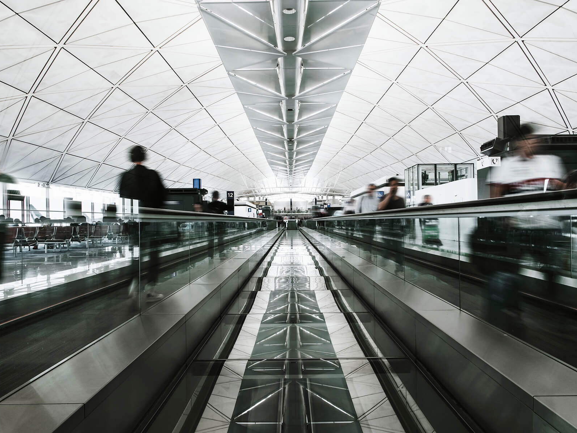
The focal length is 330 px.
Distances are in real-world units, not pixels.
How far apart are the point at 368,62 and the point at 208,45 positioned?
1137cm

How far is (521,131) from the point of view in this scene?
4211 millimetres

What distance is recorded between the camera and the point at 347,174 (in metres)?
69.6

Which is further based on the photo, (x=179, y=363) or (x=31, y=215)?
(x=179, y=363)

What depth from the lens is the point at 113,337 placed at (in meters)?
2.66

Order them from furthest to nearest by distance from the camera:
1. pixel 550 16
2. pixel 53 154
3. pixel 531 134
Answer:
pixel 53 154, pixel 550 16, pixel 531 134

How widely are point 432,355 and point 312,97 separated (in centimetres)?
3016

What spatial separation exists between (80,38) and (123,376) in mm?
22314

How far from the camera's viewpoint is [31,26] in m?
16.9

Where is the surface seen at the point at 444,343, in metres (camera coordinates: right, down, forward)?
(1.24, 1.01, 2.66)

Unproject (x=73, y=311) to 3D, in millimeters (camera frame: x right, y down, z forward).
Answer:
(-1723, 763, 2697)

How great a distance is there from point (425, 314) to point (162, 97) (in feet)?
96.1

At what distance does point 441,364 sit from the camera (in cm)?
267

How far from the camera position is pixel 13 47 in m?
17.8

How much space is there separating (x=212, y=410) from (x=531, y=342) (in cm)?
233

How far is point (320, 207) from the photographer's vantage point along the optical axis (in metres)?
59.8

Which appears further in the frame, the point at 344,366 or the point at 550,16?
the point at 550,16

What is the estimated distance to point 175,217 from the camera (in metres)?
4.13

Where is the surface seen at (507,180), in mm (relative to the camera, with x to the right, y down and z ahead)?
(2699, -441, 4095)

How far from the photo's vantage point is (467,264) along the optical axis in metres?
3.06

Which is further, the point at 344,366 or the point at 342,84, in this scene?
the point at 342,84

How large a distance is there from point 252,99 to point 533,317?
3143 cm

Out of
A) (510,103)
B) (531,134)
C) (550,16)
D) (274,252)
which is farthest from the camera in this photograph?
(510,103)
